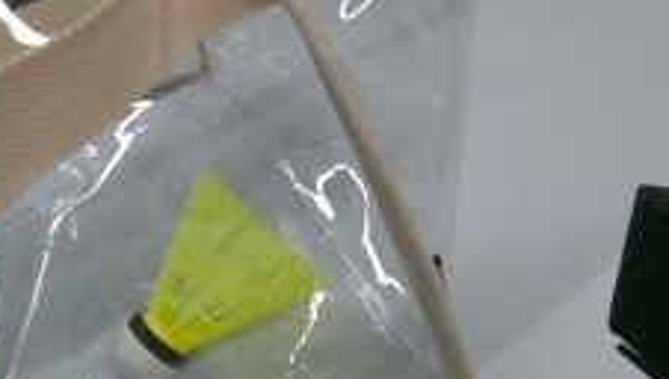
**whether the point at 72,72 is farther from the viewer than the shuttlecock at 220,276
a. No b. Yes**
a. No

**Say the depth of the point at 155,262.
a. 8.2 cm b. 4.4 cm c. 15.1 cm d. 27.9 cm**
d. 27.9 cm

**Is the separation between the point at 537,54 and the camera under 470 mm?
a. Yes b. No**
a. Yes

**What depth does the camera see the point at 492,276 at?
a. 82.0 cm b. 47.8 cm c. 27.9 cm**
c. 27.9 cm

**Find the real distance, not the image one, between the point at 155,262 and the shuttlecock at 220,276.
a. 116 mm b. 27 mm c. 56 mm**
c. 56 mm

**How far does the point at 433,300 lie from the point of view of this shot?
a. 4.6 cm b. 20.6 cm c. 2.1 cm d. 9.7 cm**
b. 20.6 cm

